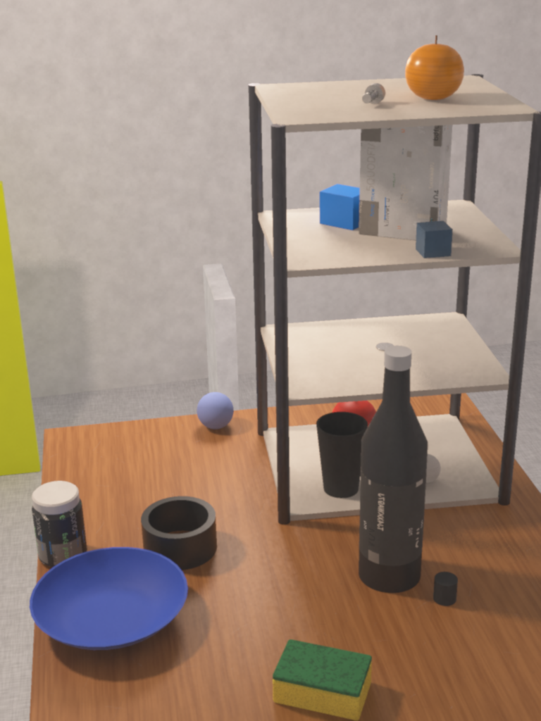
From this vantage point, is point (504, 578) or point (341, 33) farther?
point (341, 33)

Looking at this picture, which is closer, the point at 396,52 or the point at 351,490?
the point at 351,490

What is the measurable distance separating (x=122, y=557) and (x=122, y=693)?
20.7 cm

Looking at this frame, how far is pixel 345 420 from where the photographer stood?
1.416m

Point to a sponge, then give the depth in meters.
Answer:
(322, 679), 1.056 meters

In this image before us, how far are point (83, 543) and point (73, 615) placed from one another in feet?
0.376

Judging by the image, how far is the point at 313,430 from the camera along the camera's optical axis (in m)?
1.576

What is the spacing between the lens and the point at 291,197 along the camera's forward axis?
3619mm

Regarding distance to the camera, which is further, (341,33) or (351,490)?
(341,33)

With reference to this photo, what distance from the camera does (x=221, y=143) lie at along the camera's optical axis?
137.16 inches

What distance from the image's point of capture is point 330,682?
3.450 ft

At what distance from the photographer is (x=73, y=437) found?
1587 mm

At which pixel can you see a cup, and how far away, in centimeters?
[341,452], 136.7 centimeters

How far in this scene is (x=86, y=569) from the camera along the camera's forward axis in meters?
1.256

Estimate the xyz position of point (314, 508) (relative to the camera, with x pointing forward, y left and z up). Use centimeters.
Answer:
(138.7, -5.9, -19.7)

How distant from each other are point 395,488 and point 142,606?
0.328 m

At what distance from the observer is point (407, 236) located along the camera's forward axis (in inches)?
51.72

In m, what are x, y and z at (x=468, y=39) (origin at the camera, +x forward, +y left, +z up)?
(3.517, -0.672, 1.090)

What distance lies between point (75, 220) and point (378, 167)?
92.33 inches
